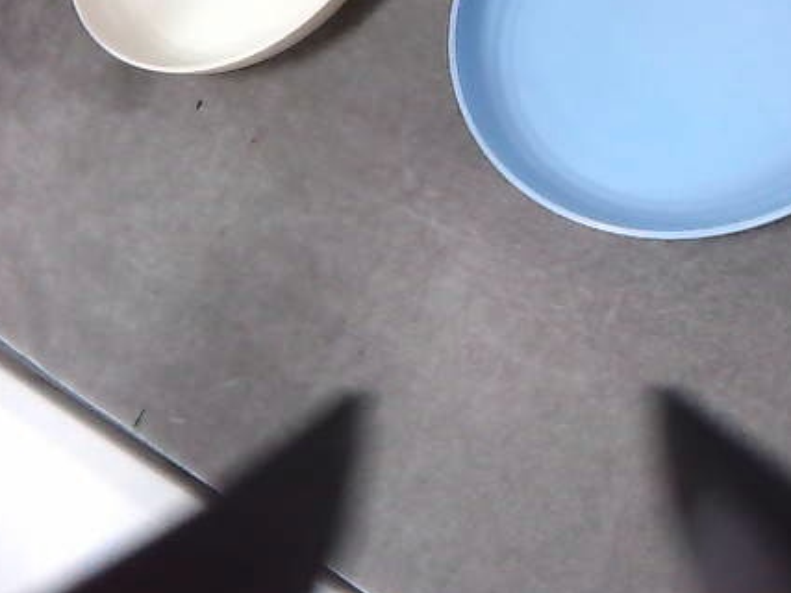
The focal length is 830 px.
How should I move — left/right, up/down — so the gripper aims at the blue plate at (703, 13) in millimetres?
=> Right 84 mm; up 22 mm
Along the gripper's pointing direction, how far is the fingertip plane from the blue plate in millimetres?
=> 262 mm
